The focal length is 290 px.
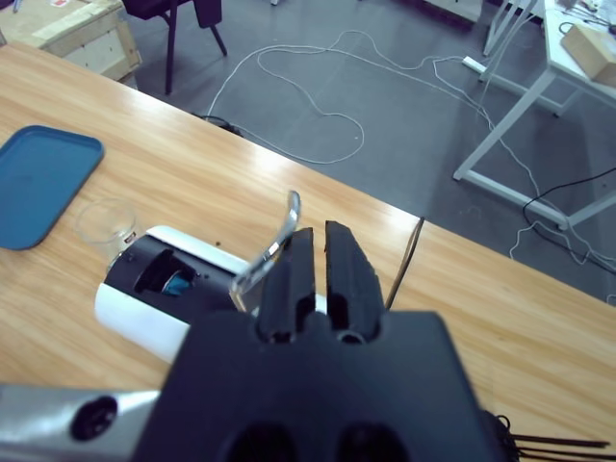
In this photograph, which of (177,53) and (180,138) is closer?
(180,138)

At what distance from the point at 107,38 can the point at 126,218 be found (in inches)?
41.37

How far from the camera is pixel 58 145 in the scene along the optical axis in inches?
20.13

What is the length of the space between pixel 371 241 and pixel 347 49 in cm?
236.0

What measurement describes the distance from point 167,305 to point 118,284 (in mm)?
42

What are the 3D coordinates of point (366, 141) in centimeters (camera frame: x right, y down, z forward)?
(32.1, -66.0, 182.4)

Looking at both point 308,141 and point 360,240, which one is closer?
point 360,240

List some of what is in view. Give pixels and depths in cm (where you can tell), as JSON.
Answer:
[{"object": "blue capsule", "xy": [175, 281], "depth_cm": 23.6}, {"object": "raised silver lever", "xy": [274, 245]}]

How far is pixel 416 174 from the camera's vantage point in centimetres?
175.4

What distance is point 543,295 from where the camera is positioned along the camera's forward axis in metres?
0.546

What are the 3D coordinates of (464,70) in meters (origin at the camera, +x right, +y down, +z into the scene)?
(1.309, -1.532, 2.501)

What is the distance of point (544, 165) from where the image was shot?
200.5 cm

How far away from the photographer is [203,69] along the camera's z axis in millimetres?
1848

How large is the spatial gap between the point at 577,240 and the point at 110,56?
2.569m

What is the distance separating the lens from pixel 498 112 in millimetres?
2266

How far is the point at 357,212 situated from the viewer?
22.14 inches

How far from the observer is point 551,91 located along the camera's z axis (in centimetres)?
249.5

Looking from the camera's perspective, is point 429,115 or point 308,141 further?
point 429,115
